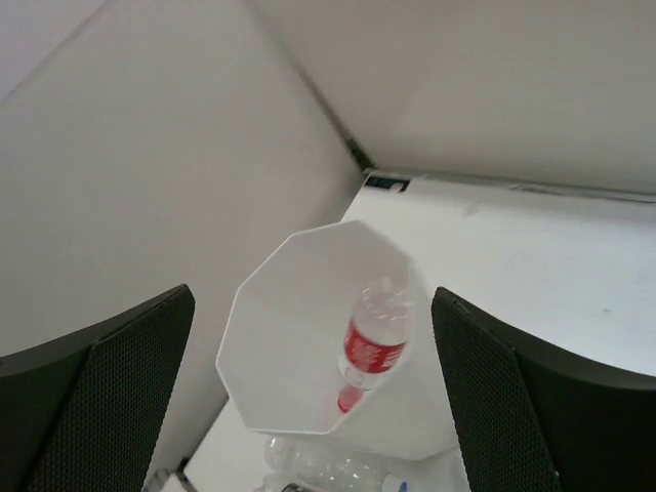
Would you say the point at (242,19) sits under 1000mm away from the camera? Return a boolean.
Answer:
true
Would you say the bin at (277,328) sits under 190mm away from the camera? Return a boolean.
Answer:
false
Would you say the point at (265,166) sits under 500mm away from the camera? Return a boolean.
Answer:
false
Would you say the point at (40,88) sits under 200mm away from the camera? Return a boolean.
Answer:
false
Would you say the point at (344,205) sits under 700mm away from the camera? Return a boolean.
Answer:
false
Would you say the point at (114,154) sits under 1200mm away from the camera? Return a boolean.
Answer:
true
